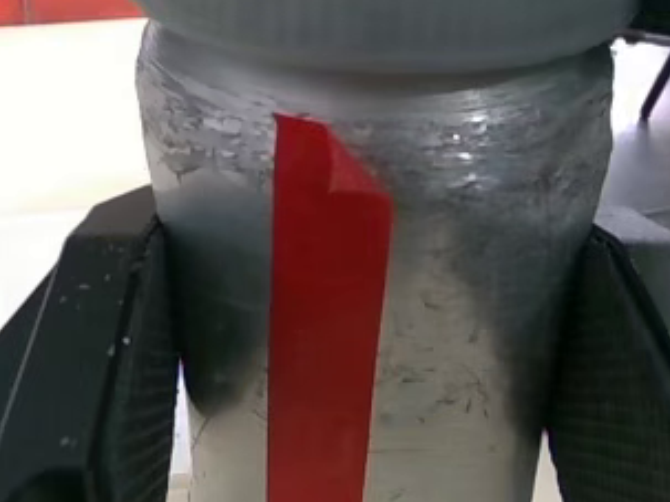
The distance between the lens and pixel (407,346) is 75 mm.
Along the camera's viewing axis, pixel (449,365) is 78 mm out.
The depth of pixel (516,315) is 78 mm.
In camera coordinates, pixel (231,155) has a depth of 70 mm.
In this image, the depth of pixel (332,341) is roughly 75 mm.
Seen from the camera, pixel (330,454) lies at a depth of 82 mm.
The Euclidean distance from pixel (516,315) to pixel (330,454) measures 21 mm.
The distance from the camera to pixel (624,3) is 69 mm.
